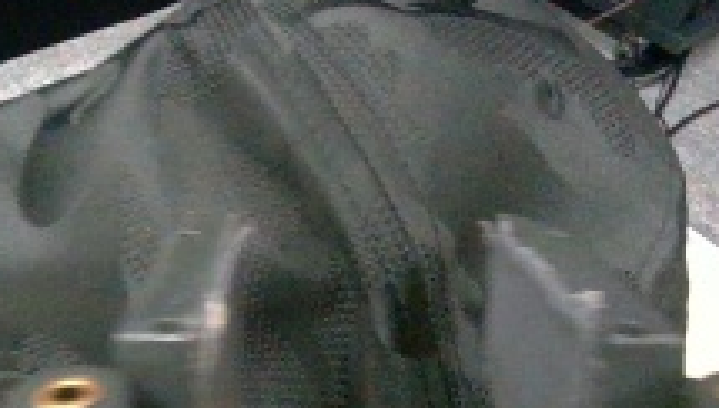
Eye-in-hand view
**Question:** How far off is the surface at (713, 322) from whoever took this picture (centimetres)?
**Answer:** Looks like 41.6 centimetres.

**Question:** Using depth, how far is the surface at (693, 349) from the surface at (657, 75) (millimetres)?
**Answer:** I get 1360 millimetres.

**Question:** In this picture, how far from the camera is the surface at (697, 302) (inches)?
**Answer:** 16.7 inches or so.

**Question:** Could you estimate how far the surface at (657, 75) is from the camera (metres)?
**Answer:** 1.636 metres from the camera.

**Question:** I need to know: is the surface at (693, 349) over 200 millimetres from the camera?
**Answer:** yes

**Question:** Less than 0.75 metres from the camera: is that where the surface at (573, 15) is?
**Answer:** no

